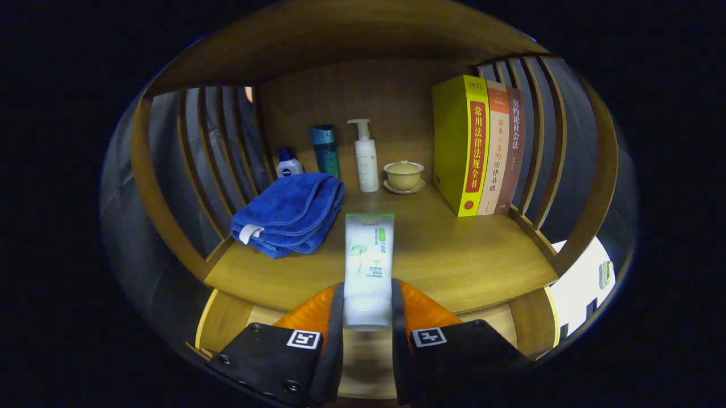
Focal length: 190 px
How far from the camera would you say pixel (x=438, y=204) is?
It's 0.352 m away.

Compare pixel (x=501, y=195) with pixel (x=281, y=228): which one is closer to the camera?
Looks like pixel (x=281, y=228).

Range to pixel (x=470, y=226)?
Looks like 0.278 m.

